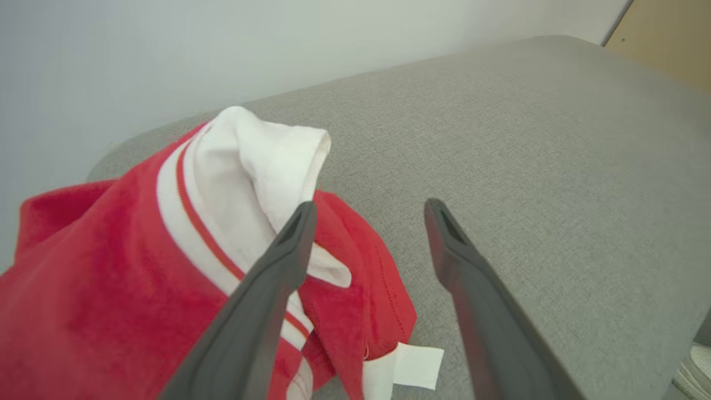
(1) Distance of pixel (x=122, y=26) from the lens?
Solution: Approximately 33.1 centimetres.
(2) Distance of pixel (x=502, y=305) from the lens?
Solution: Approximately 6.4 centimetres.
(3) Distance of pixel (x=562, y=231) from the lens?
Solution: Approximately 22.8 centimetres.
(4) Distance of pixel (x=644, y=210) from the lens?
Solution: Approximately 24.7 centimetres.
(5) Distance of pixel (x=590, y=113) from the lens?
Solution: Approximately 33.8 centimetres.
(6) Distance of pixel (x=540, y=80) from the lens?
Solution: Approximately 38.0 centimetres.
